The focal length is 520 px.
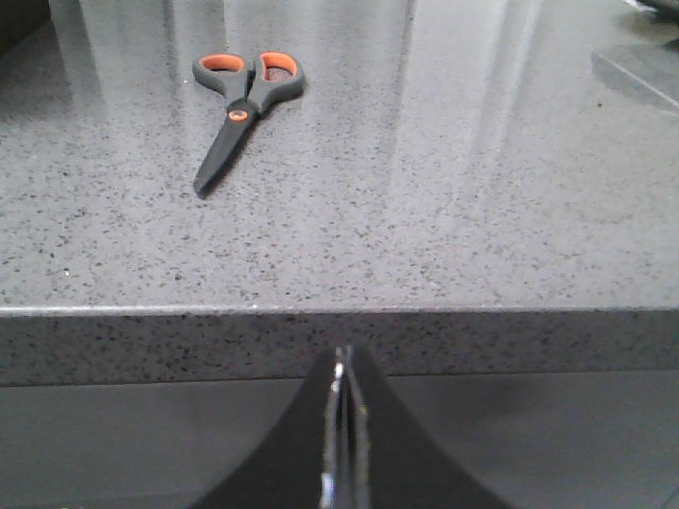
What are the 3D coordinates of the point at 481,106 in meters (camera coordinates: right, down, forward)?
(0.099, -0.099, 0.376)

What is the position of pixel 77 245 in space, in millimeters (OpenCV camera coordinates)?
(-109, 1, 214)

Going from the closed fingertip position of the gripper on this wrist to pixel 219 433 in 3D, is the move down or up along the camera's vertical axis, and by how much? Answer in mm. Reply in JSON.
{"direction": "down", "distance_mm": 50}

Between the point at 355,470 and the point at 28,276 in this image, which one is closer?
the point at 355,470

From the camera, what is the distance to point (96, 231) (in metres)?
0.222

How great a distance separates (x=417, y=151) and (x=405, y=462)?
256mm

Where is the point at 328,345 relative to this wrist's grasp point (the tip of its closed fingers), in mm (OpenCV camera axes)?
(-7, 8, 87)

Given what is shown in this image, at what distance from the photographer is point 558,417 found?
0.241m

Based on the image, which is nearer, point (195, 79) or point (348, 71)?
point (195, 79)

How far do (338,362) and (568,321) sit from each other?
140 mm

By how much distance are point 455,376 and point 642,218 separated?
0.132 m

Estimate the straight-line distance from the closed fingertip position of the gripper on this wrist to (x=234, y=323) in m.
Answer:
0.087

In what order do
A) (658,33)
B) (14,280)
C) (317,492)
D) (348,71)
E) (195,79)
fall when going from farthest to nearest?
1. (658,33)
2. (348,71)
3. (195,79)
4. (14,280)
5. (317,492)

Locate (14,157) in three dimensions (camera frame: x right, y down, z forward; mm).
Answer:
(-168, -44, 267)

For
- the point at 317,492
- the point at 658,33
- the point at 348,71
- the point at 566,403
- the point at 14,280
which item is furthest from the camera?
the point at 658,33

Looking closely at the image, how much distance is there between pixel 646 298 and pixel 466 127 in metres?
0.166

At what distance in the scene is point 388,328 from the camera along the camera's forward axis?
0.203 m

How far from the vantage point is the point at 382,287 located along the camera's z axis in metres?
0.208

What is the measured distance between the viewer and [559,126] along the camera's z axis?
0.355 meters

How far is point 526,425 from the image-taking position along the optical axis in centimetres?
24.2

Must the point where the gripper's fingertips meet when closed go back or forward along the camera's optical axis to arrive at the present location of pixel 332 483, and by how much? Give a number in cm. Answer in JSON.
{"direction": "back", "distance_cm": 4.9}

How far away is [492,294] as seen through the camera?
21.0 cm

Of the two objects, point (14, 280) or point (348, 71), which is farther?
point (348, 71)

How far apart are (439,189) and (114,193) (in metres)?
0.162

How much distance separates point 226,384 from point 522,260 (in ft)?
0.448

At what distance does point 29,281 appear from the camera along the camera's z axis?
19.5 cm

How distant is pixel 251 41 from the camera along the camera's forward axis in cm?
45.8
